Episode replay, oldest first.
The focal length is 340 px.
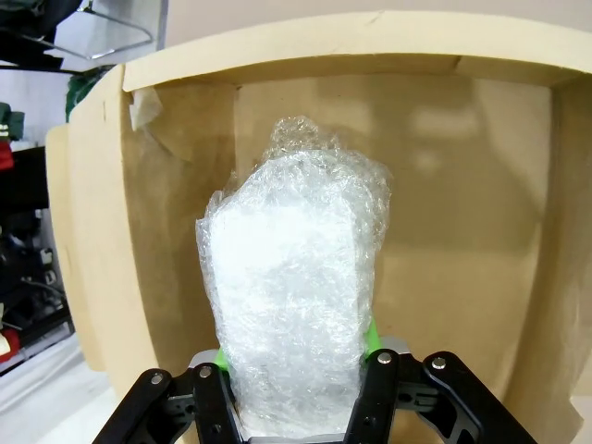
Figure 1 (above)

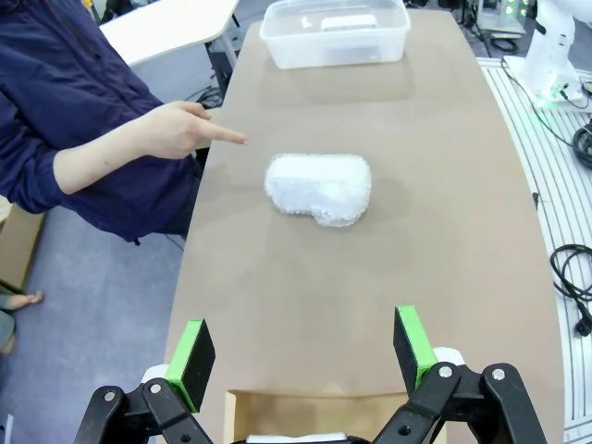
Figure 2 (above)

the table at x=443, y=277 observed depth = 45.1 centimetres
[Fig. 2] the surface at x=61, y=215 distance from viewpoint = 205.8 centimetres
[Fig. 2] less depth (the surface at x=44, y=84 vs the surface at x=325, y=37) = the surface at x=44, y=84
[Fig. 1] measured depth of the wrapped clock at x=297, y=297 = 10.2 centimetres
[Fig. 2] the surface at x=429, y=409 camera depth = 7.8 centimetres
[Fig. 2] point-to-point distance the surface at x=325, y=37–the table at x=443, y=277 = 52.0 centimetres
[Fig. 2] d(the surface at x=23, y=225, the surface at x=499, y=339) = 275.4 centimetres
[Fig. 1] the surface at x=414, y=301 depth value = 17.8 centimetres
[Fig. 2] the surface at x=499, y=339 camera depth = 39.3 centimetres
